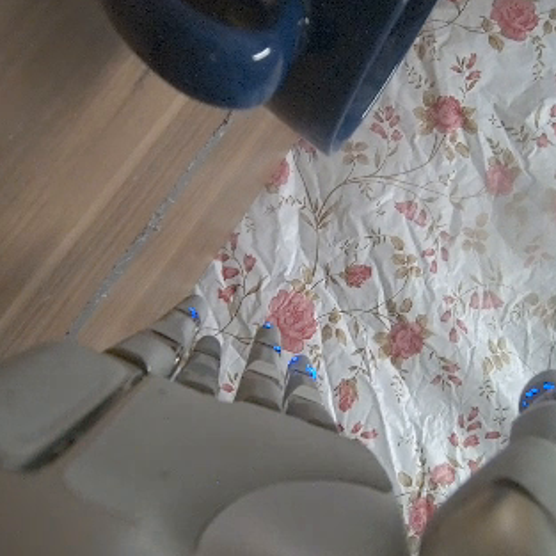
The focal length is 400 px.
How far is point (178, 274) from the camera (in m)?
0.454
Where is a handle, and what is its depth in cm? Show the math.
Position in the image: (212, 29)
Edge pixels: (127, 42), (297, 42)
Size in pixels = 297 − 127 = 170 px
True size ≈ 3.6 cm
Depth = focal length × true size ÷ size in pixels = 400 × 3.6 ÷ 170 = 8.5 cm
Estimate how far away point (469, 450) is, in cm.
59.7
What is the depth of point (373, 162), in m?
0.595
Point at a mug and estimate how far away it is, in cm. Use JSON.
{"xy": [292, 45], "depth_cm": 9.2}
